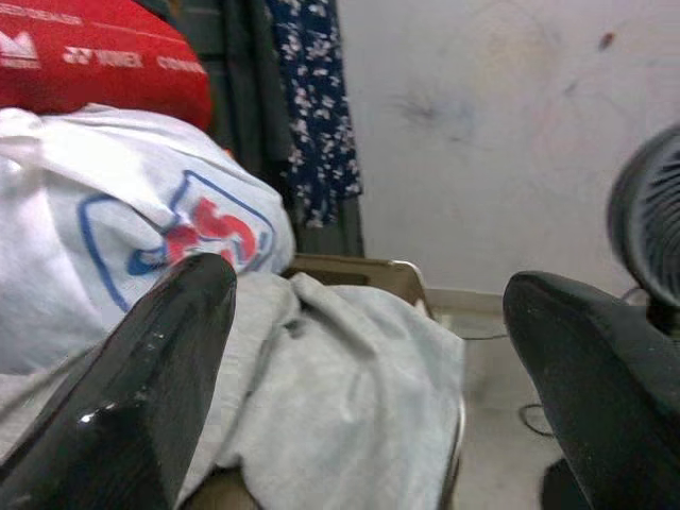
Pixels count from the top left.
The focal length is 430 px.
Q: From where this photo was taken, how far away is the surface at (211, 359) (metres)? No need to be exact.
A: 0.09 metres
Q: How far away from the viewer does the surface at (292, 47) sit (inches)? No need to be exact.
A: 37 inches
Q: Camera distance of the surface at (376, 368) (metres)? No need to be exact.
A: 0.27 metres
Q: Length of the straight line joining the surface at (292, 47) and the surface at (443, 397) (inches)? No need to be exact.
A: 34 inches
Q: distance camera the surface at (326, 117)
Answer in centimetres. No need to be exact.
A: 116 centimetres
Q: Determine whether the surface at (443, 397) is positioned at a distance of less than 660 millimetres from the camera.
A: Yes
